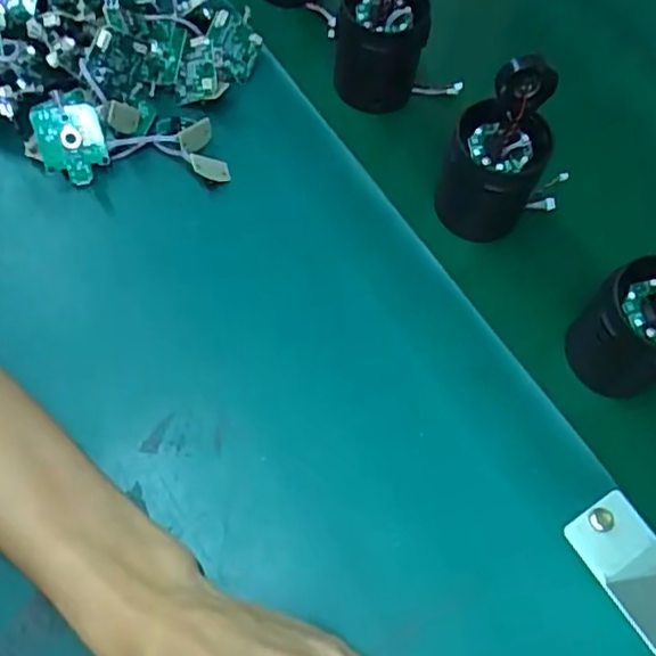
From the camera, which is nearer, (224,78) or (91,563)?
(91,563)

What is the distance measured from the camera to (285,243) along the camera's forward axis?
40.4cm

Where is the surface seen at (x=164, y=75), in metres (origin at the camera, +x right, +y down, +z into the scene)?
(-0.104, -0.160, 0.425)

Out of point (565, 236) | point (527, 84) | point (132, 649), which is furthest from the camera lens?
point (565, 236)

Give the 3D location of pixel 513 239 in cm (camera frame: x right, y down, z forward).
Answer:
(12.3, -5.9, 44.7)

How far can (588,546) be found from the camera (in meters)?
0.33

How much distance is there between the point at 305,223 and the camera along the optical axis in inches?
16.08

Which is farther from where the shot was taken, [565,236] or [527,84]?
[565,236]

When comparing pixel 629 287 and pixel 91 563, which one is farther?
pixel 629 287

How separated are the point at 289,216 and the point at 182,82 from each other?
0.11 m

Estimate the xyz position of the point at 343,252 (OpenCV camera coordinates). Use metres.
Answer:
(0.009, -0.045, 0.398)

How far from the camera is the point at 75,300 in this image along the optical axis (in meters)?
0.38

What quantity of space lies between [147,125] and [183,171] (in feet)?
0.12

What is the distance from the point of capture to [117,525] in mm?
289

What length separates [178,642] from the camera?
0.25m

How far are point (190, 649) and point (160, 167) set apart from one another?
0.909ft

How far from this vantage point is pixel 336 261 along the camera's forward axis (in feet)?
1.30

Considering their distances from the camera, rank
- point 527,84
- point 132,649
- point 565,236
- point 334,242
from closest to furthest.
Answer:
point 132,649 → point 527,84 → point 334,242 → point 565,236

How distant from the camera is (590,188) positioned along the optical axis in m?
0.43

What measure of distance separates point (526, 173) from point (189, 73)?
0.712ft

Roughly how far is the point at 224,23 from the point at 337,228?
15.5 cm

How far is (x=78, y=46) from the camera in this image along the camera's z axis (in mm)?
407

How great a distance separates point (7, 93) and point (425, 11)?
0.26m
